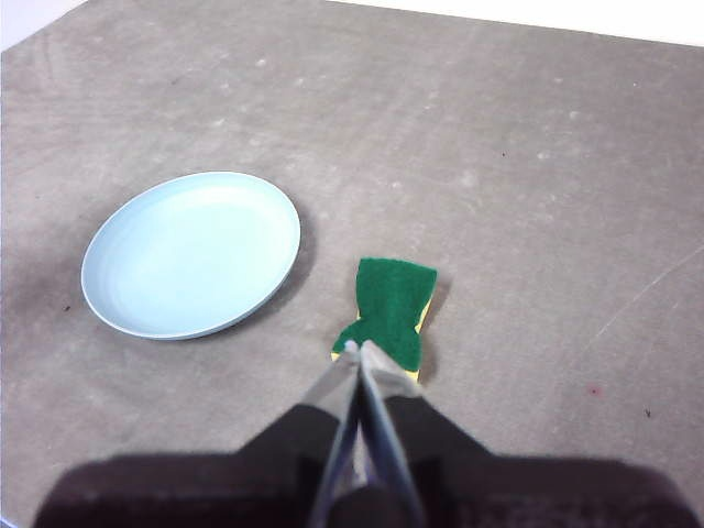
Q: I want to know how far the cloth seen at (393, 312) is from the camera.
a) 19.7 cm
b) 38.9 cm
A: b)
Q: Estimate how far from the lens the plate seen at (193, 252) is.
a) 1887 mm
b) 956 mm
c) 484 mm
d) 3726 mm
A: c)
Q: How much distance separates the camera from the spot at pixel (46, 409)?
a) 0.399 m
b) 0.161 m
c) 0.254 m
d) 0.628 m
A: a)
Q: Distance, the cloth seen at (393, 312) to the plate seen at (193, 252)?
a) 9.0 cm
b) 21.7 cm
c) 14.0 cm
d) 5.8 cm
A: b)
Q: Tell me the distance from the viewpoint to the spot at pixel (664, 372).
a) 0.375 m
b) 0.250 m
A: a)
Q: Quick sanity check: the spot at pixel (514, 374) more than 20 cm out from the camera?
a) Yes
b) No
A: a)
